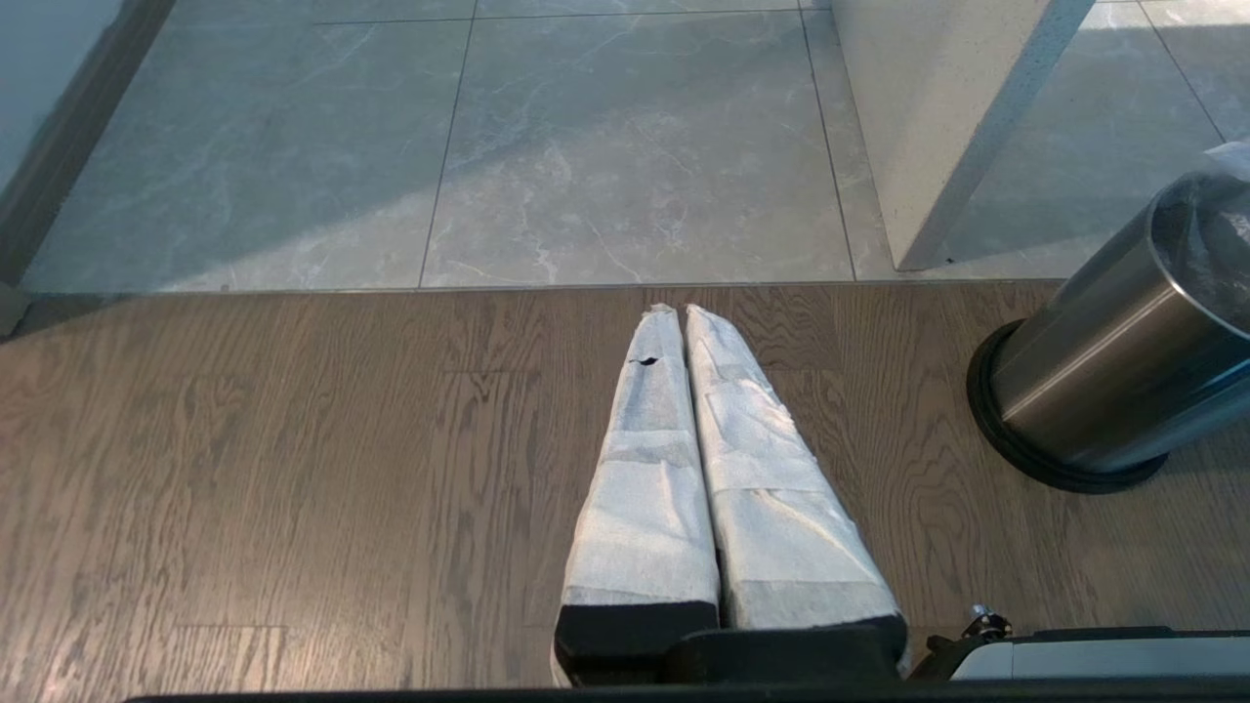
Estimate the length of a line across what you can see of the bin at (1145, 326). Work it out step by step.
Actual span ≈ 18.2 cm
Opposite edges: (1089, 259), (1225, 420)
Span in pixels = √((1225 - 1089)² + (420 - 259)²) = 211 px
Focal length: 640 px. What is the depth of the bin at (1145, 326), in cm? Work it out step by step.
Distance from the camera = focal length · actual span / span in pixels = 640 · 18.2 / 211 = 55.2 cm
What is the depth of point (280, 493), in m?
0.755
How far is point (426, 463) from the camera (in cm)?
76.6
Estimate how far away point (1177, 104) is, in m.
1.010
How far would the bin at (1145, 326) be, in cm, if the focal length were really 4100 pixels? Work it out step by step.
Distance from the camera = focal length · actual span / span in pixels = 4100 · 18.2 / 211 = 353.6 cm
